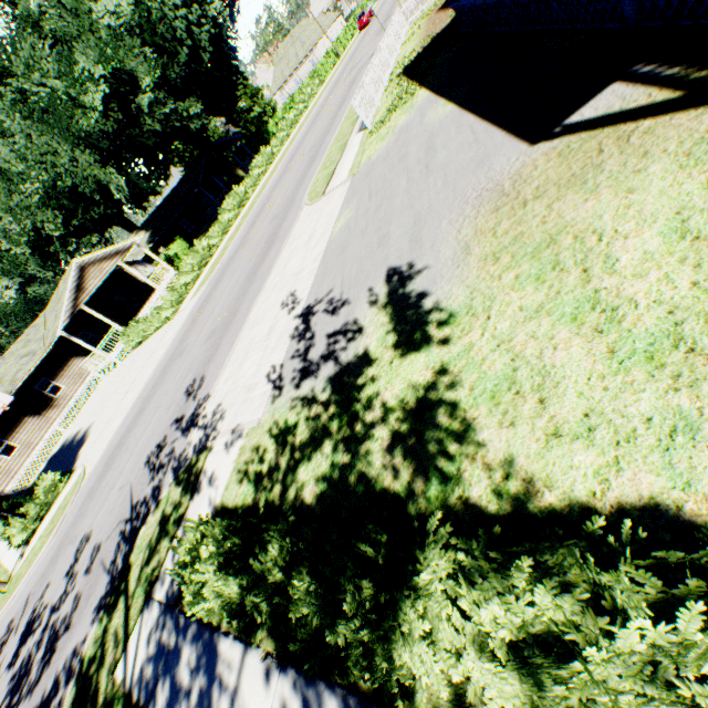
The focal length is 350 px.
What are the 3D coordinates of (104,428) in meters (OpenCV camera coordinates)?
(-13.26, 3.97, 18.81)

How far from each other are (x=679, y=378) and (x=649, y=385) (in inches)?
8.2

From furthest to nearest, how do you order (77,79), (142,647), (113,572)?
(77,79)
(113,572)
(142,647)

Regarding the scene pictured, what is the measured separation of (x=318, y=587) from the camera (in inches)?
134

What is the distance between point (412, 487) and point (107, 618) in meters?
7.47

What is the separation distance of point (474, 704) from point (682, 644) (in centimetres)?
156

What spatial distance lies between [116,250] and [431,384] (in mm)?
33485

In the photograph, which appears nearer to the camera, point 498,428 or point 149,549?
point 498,428

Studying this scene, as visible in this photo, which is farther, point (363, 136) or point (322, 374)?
point (363, 136)

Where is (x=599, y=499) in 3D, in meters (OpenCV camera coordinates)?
(2.05, 1.22, 2.96)

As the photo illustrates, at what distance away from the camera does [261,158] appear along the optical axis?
33625mm

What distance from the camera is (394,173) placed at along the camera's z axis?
1050cm

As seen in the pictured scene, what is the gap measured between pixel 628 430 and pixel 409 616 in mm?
2433

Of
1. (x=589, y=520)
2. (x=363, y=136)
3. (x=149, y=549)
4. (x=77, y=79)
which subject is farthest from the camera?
(x=77, y=79)

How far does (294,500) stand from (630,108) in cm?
777

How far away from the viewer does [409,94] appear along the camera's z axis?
14094 millimetres

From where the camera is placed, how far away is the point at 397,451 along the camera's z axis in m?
4.67

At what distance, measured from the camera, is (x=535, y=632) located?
7.83ft

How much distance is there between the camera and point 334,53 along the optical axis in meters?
49.9

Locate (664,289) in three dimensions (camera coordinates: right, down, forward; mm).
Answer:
(3092, -645, 3527)

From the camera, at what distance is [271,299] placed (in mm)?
11484

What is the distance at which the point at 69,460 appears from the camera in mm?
20688

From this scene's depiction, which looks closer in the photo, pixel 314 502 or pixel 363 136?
pixel 314 502
